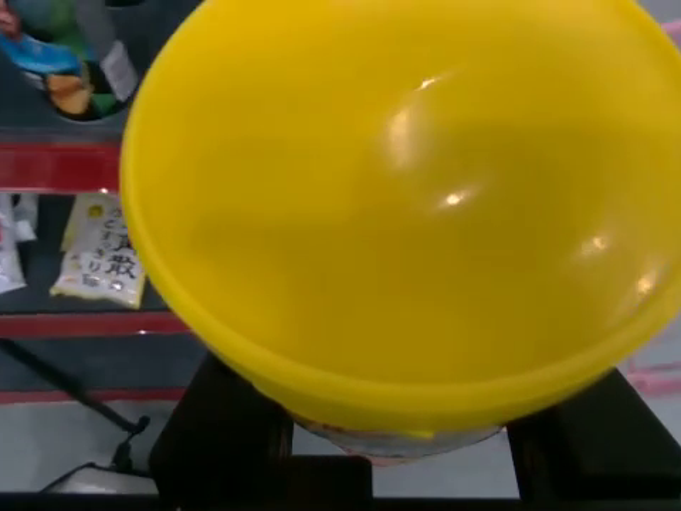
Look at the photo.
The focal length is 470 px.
The estimated depth of the point at x=80, y=166 from the camera is 36 centimeters.
From where the picture was taken, the point at x=81, y=437 is about 105 centimeters away.
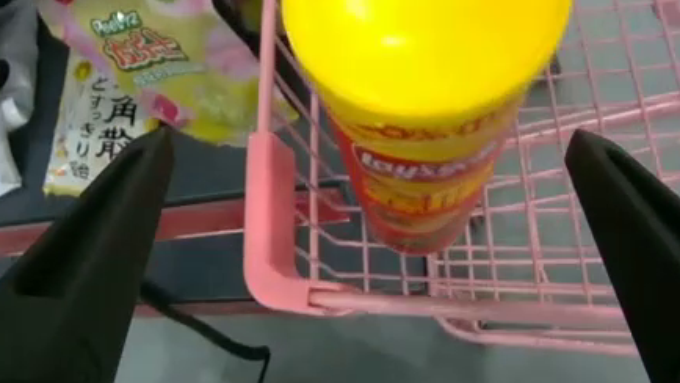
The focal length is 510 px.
The estimated depth of the point at x=204, y=149 from the camera is 51 centimeters.
From where the picture was taken, the point at x=495, y=126 is about 14 centimeters away.
